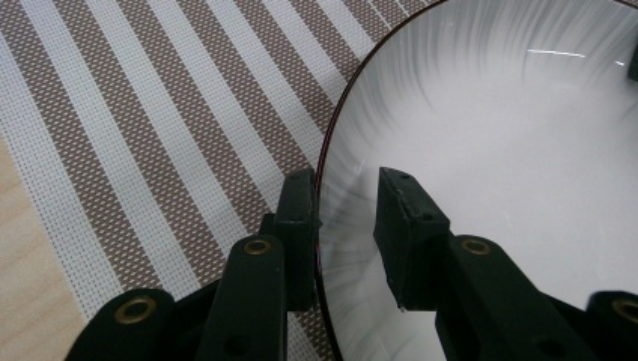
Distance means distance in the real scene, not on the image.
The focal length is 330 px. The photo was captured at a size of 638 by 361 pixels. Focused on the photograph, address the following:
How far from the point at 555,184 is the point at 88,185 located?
17.8 centimetres

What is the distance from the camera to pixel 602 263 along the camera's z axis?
11.8 centimetres

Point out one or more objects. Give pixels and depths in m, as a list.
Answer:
- plate [510, 151]: 0.128 m

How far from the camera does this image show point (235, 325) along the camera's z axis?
50 millimetres

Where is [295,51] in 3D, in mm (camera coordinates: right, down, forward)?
(-10, -57, 145)

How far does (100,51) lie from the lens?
0.136 metres

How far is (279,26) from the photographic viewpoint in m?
0.148

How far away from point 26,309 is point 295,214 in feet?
0.335

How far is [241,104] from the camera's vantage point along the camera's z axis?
13.5 centimetres

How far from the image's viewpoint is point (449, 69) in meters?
0.123

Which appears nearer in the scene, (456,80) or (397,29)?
(397,29)

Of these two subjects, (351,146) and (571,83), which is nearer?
(351,146)

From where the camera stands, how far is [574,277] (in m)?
0.112

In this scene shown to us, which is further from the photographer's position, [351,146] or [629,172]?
[629,172]

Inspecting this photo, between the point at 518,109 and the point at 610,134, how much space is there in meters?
0.047

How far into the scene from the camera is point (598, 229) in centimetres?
13.2

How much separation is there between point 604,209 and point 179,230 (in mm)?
170

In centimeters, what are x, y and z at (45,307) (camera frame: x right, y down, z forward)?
(-9.1, 4.2, 10.8)
